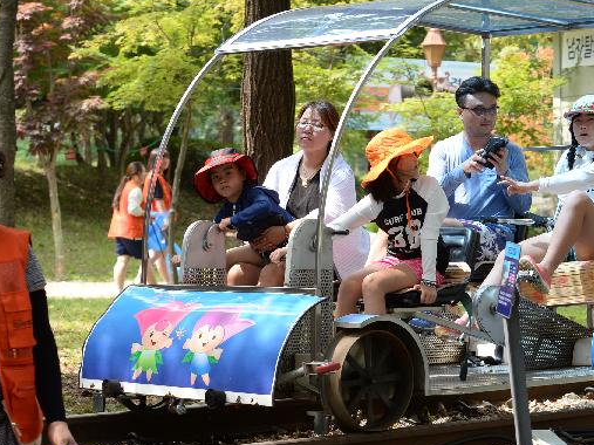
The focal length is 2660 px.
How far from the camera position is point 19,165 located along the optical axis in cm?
6841

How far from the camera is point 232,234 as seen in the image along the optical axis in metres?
16.8

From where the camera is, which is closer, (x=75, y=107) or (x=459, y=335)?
(x=459, y=335)

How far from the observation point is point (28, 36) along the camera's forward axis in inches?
2053

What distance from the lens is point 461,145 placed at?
1866cm

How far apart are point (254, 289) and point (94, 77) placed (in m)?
37.4

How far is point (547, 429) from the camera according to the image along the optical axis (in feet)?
53.0

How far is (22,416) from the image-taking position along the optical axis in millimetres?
8008

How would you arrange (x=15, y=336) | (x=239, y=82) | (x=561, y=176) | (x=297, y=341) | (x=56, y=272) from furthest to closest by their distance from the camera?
(x=239, y=82) > (x=56, y=272) > (x=561, y=176) > (x=297, y=341) > (x=15, y=336)

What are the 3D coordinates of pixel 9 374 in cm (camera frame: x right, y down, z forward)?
(-85, 45, 794)

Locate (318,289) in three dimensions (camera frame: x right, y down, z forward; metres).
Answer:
(0.12, 0.37, 14.77)

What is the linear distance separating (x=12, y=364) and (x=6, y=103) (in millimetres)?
24440

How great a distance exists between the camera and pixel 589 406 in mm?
17680

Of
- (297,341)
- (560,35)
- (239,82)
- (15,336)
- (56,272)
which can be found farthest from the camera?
(239,82)

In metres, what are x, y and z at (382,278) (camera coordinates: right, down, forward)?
(0.50, 0.33, 15.69)

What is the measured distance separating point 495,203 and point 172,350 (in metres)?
4.29

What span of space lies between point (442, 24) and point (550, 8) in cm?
157

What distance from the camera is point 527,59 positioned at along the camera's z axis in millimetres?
44745

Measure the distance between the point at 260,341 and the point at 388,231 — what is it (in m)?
2.05

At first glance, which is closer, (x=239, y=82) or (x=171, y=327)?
(x=171, y=327)

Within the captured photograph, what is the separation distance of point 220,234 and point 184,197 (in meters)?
48.9

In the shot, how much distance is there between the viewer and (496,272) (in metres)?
16.6

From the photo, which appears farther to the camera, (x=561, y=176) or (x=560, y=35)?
(x=560, y=35)
